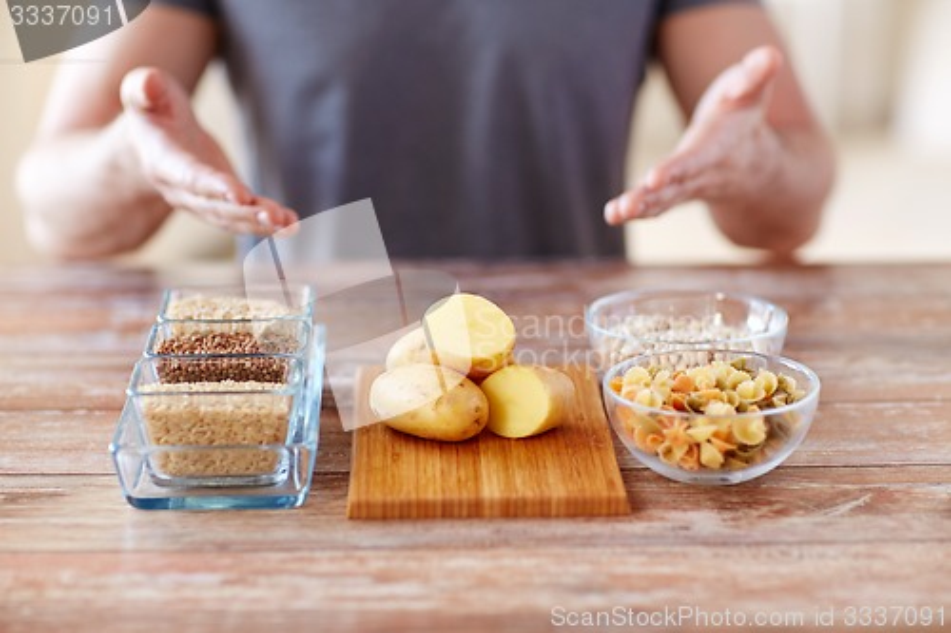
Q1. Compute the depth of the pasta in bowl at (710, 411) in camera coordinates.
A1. 1.034m

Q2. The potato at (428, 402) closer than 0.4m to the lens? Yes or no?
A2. No

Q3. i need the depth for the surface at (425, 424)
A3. 1.078m

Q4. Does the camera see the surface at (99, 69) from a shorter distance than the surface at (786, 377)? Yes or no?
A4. No

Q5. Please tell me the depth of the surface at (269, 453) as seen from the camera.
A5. 1.031m

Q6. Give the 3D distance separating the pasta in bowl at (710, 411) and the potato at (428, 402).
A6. 0.170m

